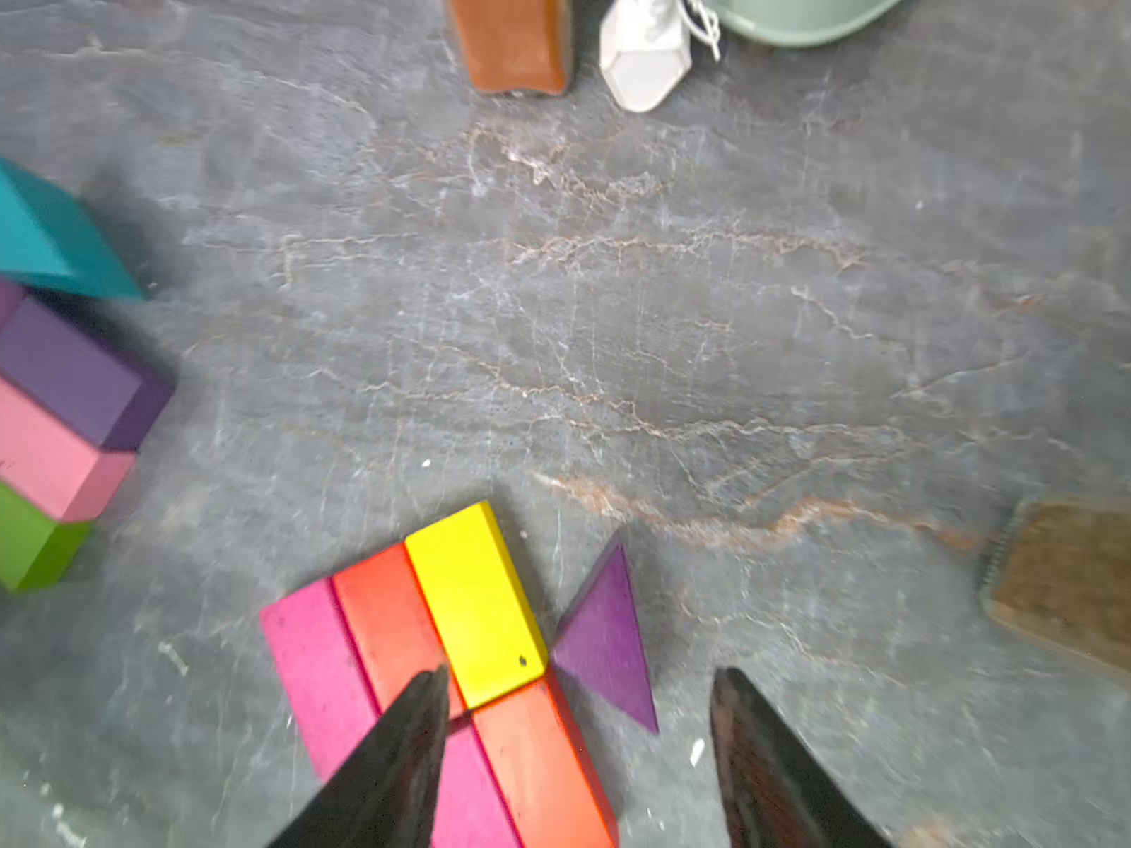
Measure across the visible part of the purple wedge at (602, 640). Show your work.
Real span: about 3.0 cm
Edge pixels: (550, 650), (640, 633)
Apparent span = sqrt((640 - 550)^2 + (650 - 633)^2) = 92 px
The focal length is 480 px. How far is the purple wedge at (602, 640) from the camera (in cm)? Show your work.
Distance from the camera = focal length * real span / apparent span = 480 * 3.0 / 92 = 15.7 cm
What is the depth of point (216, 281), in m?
0.20
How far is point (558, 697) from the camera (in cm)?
17.5
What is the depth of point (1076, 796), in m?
0.17
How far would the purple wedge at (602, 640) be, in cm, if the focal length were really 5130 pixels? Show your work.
Distance from the camera = focal length * real span / apparent span = 5130 * 3.0 / 92 = 167.3 cm
